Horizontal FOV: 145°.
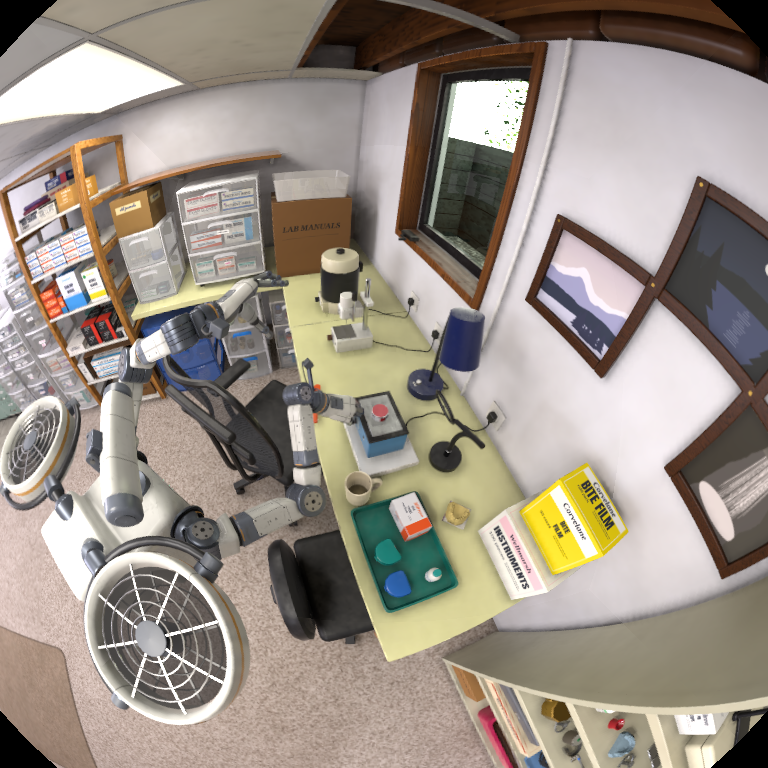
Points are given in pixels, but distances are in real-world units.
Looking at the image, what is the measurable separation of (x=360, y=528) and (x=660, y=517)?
82.3cm

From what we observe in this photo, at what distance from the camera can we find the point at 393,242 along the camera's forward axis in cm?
161.9

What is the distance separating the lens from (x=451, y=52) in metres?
0.664

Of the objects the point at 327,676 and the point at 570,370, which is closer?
the point at 570,370

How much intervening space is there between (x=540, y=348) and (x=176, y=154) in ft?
7.985

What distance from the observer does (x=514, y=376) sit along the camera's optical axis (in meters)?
0.930

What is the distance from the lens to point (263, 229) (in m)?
2.011

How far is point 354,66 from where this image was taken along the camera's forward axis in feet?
4.077

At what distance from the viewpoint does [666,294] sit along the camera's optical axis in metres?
0.389

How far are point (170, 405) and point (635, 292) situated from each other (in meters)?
2.633

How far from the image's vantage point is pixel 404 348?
55.51 inches

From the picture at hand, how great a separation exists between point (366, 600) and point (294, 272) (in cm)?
178.8

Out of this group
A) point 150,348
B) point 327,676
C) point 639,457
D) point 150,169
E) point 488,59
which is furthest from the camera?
point 150,169

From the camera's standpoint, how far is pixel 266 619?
3.690ft

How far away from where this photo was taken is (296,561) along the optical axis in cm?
97.1

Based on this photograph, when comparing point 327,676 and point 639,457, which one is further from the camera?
point 327,676

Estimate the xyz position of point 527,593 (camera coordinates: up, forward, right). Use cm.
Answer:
(-57.3, 62.8, 39.3)

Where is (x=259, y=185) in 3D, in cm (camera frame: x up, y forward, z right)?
(143.6, 174.4, -90.1)

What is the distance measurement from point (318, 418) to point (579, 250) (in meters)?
0.993

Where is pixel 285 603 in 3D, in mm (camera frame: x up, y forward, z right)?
(-624, 675, -280)

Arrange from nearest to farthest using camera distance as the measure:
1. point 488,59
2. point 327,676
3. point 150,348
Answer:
point 150,348 → point 488,59 → point 327,676

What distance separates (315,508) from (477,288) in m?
0.867

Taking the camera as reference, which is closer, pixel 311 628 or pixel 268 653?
pixel 311 628
